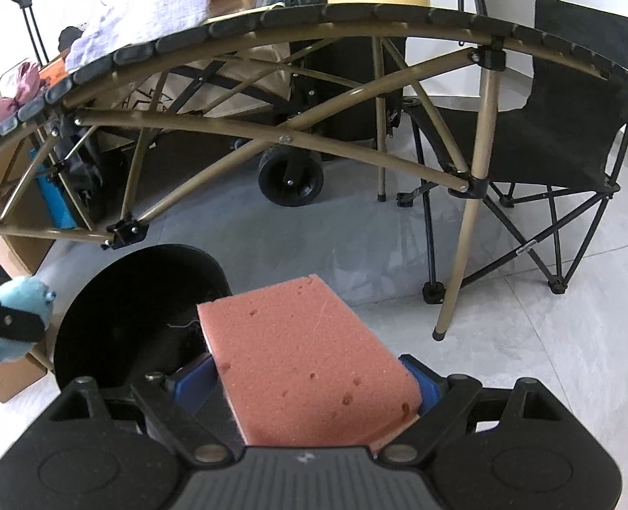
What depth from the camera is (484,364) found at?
18.94 inches

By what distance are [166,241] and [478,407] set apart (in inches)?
34.35

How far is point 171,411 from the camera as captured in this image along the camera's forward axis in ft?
0.219

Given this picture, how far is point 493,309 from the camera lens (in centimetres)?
55.9

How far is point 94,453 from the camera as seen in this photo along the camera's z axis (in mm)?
44

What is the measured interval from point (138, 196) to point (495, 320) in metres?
1.155

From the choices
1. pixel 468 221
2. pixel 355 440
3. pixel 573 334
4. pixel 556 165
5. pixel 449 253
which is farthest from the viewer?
pixel 449 253

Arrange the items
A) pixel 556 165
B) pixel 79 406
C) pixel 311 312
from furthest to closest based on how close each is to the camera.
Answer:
pixel 556 165
pixel 311 312
pixel 79 406

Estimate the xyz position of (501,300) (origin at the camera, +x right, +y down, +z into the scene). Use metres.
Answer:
(0.381, 0.085, 0.570)

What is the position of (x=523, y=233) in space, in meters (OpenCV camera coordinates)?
(0.539, -0.067, 0.705)

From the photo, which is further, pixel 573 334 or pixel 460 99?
pixel 460 99

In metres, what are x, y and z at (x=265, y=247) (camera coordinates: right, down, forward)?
(-0.114, -0.017, 0.753)

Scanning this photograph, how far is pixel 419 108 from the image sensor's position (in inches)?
24.26

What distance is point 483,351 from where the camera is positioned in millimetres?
499

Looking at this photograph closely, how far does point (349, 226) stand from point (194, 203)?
19.17 inches

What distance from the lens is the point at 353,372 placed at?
11.1 centimetres

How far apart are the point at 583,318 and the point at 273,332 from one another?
712 mm

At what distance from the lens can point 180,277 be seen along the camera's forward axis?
380mm

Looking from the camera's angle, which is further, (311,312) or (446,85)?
(446,85)

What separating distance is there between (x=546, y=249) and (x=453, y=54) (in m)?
0.638

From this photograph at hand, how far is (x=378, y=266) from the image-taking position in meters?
0.673

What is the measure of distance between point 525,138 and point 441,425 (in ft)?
2.022

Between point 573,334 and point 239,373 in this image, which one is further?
point 573,334
